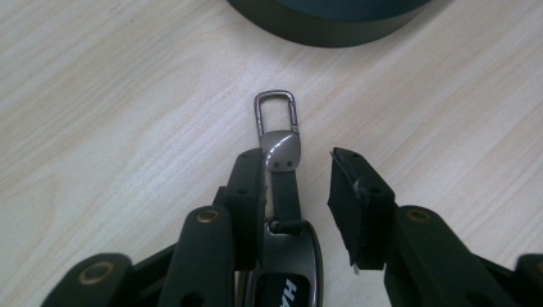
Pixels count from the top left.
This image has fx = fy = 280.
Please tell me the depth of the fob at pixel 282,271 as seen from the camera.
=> around 11.0 centimetres
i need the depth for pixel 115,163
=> around 14.1 centimetres
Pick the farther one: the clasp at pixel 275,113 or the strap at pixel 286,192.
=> the clasp
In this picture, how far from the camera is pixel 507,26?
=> around 16.4 centimetres
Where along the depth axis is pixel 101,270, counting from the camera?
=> around 5.4 centimetres
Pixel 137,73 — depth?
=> around 14.3 centimetres
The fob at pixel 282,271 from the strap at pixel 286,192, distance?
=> around 3.4 centimetres
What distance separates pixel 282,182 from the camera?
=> around 13.1 centimetres
